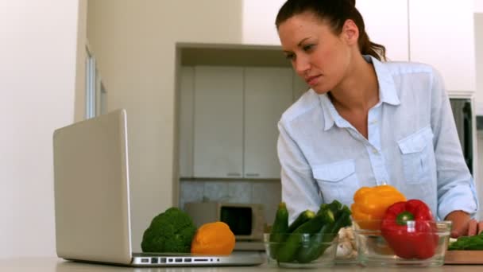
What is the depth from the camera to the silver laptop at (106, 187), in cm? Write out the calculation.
Opposite edges: (56, 255), (260, 255)
Physical size across the view ≈ 32.1 cm
Size in the image = 260 − 56 = 204 px
Focal length ≈ 1040 px
Depth = focal length × physical size / size in the image = 1040 × 32.1 / 204 = 163.6 cm
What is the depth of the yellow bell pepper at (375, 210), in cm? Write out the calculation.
Opposite edges: (395, 187), (359, 227)
Physical size across the view ≈ 8.5 cm
Size in the image = √((395 − 359)² + (227 − 187)²) = 54 px
Depth = focal length × physical size / size in the image = 1040 × 8.5 / 54 = 163.7 cm
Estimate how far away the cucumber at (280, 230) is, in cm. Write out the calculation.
Opposite edges: (286, 207), (271, 255)
Physical size across the view ≈ 7.8 cm
Size in the image = √((286 − 271)² + (255 − 207)²) = 50 px
Depth = focal length × physical size / size in the image = 1040 × 7.8 / 50 = 162.2 cm
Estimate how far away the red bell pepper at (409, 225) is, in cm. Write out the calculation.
Opposite edges: (410, 199), (410, 259)
Physical size across the view ≈ 9.0 cm
Size in the image = 259 − 199 = 60 px
Depth = focal length × physical size / size in the image = 1040 × 9.0 / 60 = 156.0 cm
